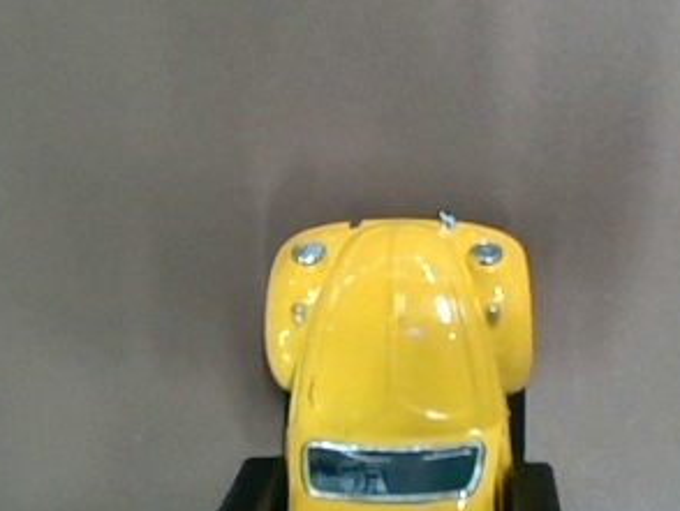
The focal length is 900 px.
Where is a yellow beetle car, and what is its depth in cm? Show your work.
Pixel: (392, 463)
Endpoints: (290, 476), (505, 476)
Span in pixels = 505 - 290 = 215 px
Actual span ≈ 3.6 cm
Depth = focal length × actual span / span in pixels = 900 × 3.6 / 215 = 15.1 cm
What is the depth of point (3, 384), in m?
0.176
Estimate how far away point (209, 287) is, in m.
0.174
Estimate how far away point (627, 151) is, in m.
0.170
